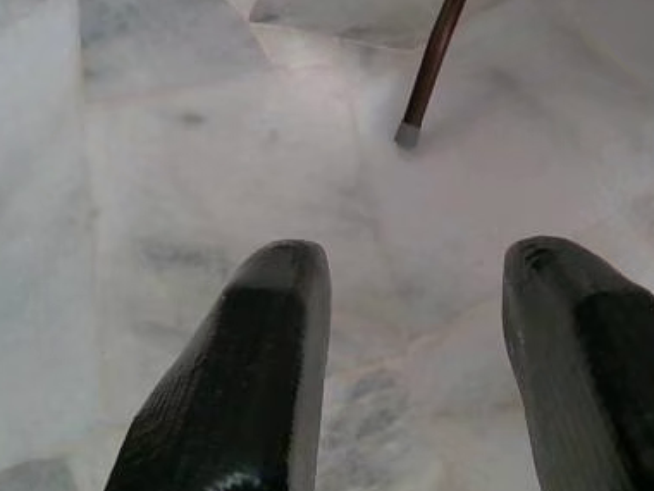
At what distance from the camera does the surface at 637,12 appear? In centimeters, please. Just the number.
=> 81.6
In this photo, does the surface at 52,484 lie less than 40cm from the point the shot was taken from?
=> No
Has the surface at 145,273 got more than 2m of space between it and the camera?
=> No
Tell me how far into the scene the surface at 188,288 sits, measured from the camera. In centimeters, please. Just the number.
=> 77.3
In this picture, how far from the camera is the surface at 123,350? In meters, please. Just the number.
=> 0.763
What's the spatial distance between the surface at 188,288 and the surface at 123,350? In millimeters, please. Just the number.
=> 93
